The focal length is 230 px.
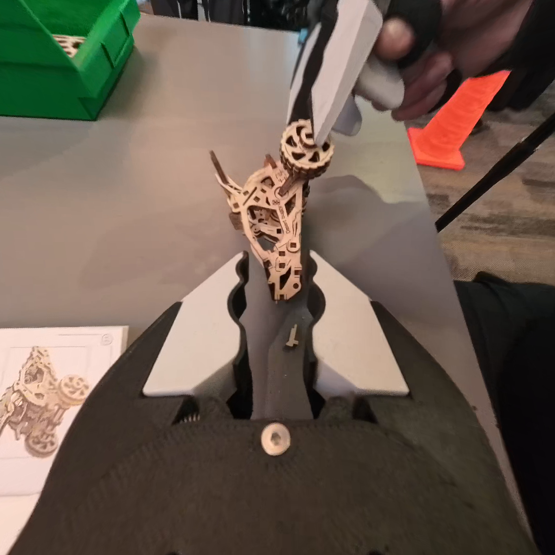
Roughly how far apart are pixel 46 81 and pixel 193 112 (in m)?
0.133

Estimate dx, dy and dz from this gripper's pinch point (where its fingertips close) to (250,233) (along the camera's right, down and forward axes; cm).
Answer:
(-1.8, -1.4, 0.4)

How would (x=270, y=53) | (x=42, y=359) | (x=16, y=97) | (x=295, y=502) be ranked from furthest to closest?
(x=270, y=53) → (x=16, y=97) → (x=42, y=359) → (x=295, y=502)

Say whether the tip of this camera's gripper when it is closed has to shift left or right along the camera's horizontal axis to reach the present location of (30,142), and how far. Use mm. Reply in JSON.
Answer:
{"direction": "left", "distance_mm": 252}

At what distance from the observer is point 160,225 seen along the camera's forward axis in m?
0.207

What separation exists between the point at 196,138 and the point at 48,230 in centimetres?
16.8

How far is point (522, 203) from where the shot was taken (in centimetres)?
125.7

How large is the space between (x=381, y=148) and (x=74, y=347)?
341 mm

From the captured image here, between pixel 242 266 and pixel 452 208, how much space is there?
0.709 meters

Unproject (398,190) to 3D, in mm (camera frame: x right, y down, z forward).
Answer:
(130, -93, 250)

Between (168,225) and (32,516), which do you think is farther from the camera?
(168,225)

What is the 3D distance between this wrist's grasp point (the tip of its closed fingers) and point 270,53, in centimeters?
38.6

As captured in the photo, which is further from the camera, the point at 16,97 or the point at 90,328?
the point at 16,97

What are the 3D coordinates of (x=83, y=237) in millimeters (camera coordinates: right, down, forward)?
(-163, -34, 196)

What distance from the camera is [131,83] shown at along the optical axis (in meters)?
0.296

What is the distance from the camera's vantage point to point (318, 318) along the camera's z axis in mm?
94

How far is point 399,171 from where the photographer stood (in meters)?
0.264

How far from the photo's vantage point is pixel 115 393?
61 mm

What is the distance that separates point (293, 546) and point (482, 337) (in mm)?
240

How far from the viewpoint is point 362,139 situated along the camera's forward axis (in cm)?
28.4

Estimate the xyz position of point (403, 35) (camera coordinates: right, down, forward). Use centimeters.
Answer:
(6.8, -13.0, 12.6)

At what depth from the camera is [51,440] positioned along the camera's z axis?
123mm

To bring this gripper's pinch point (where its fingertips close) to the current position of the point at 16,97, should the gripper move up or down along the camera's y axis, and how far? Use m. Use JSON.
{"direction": "up", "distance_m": 0.165}

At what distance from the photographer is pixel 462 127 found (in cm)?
117.8

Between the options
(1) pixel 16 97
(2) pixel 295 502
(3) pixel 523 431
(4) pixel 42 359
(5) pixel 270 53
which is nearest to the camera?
(2) pixel 295 502

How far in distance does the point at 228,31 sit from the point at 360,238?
0.424m

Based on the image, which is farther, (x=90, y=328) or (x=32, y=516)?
(x=90, y=328)
